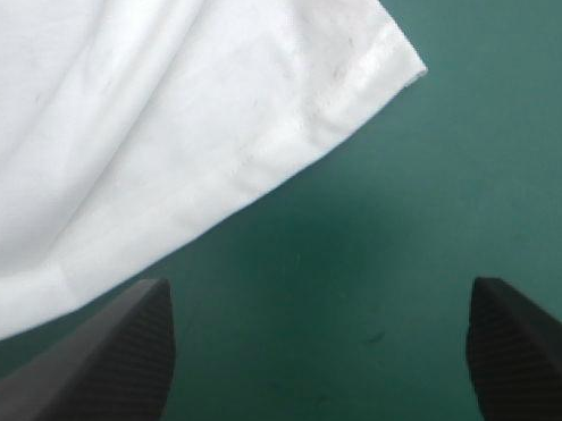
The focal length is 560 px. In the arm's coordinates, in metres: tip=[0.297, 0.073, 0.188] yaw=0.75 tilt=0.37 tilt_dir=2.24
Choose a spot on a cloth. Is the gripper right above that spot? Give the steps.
Cloth: at (149, 73)
Where the gripper would land: (304, 251)
Error right in the picture ≈ -0.061 m
Error up in the picture ≈ 0.068 m
Picture right, in the arm's axes = (cos(yaw), sin(yaw)) = (cos(0.75), sin(0.75)) = (0.732, 0.682)
Picture up, in the arm's axes = (-sin(yaw), cos(yaw)) = (-0.682, 0.732)
Move = error right × picture right + error up × picture up = -0.061 × (0.732, 0.682) + 0.068 × (-0.682, 0.732) = (-0.091, 0.008) m
Goal = tip + move = (0.297, 0.073) + (-0.091, 0.008) = (0.206, 0.081) m
Length of the move = √((-0.091)² + 0.008²) = 0.091 m
Lined up (within 0.02 m)? 0.091 ≥ 0.02, so no
